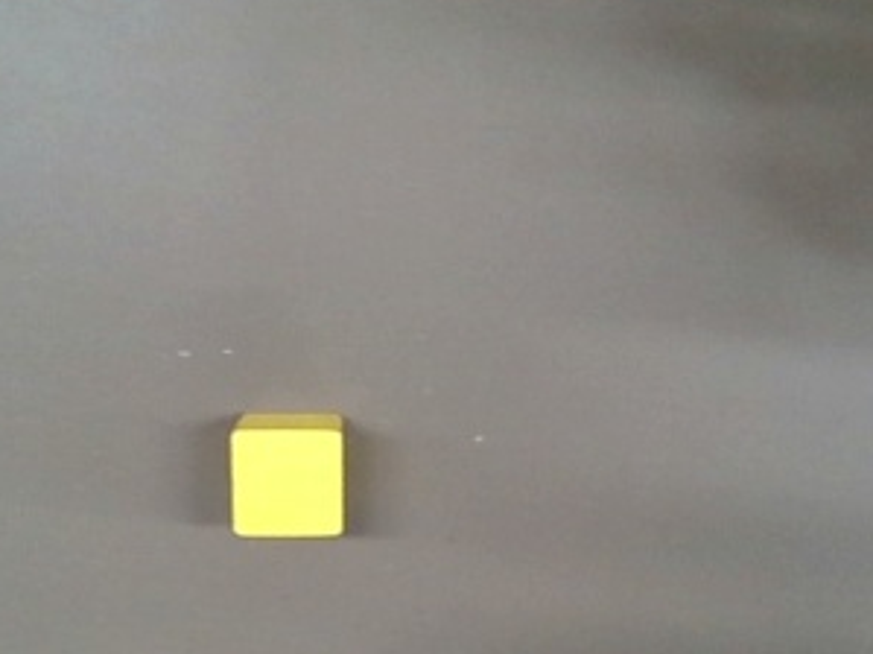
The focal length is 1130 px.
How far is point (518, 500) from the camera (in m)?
0.57
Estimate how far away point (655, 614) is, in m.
0.58
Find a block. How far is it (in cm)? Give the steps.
Position in the image: (293, 480)
Edge pixels: (229, 475), (348, 475)
Size in pixels = 348 - 229 = 119 px
Actual size: about 5.4 cm
Distance from the camera = focal length * actual size / size in pixels = 1130 * 5.4 / 119 = 51.3 cm
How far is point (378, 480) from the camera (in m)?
0.56
